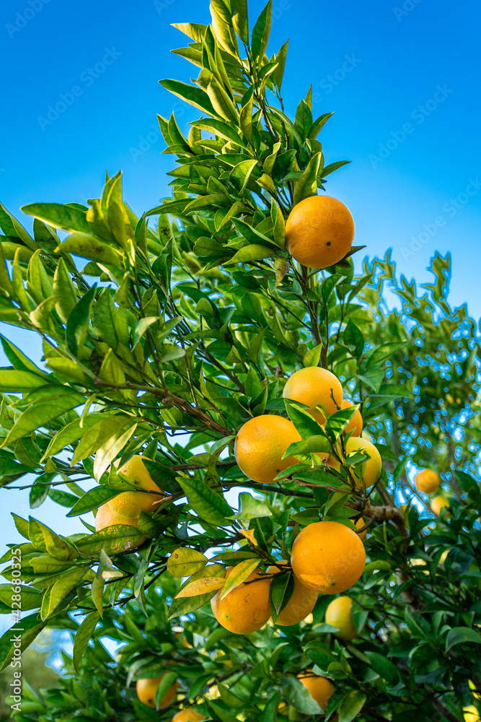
<question>Does the ripe orange near 319,232 fit in 3 centimeters of space side to side?
A: No
B: Yes</question>
<answer>A</answer>
<question>What distance separates the ripe orange near 319,232 from the camera?
A: 67.3 centimeters
B: 105.8 centimeters</question>
<answer>A</answer>
<question>Estimate how far from the lens the green leaf near 59,216 is.
A: 119.6 centimeters
B: 57.8 centimeters</question>
<answer>B</answer>
